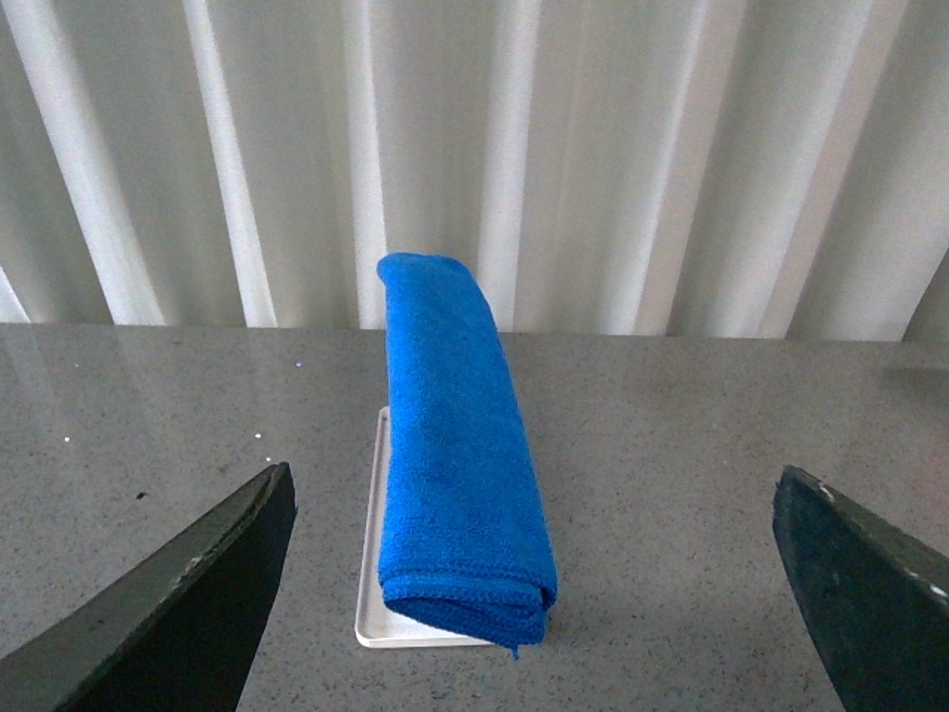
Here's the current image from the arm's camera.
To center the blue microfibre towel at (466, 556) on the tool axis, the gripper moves 12 millimetres left and 150 millimetres down.
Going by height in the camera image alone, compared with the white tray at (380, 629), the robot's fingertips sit higher.
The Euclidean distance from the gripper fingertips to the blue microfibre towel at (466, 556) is 193 millimetres.
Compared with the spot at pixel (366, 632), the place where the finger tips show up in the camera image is higher.
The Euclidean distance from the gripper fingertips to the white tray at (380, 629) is 318 millimetres.
